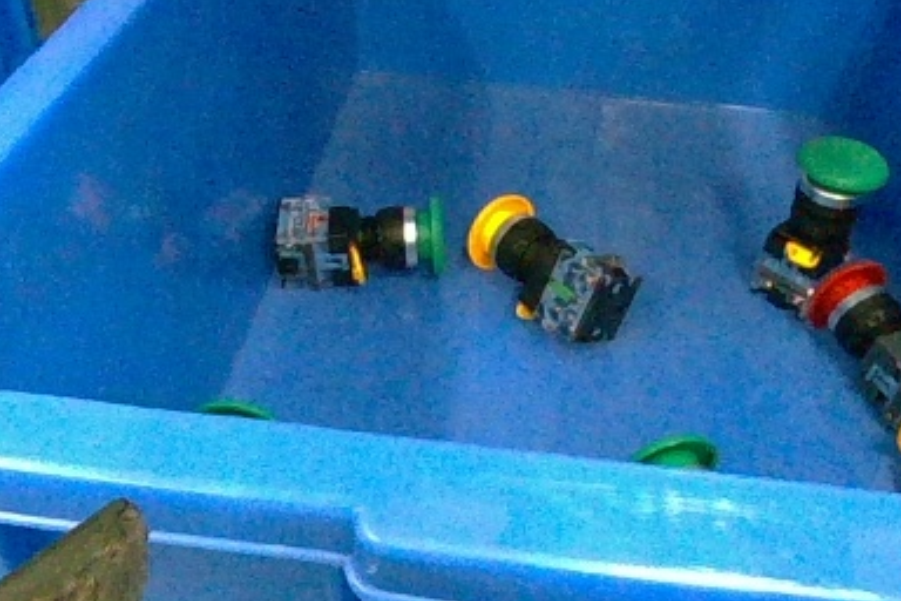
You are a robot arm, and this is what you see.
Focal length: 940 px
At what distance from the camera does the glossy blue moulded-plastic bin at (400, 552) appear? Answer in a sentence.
The glossy blue moulded-plastic bin at (400, 552) sits about 14.1 centimeters away.
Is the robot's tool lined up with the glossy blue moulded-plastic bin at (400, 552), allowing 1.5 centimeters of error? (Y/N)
N.
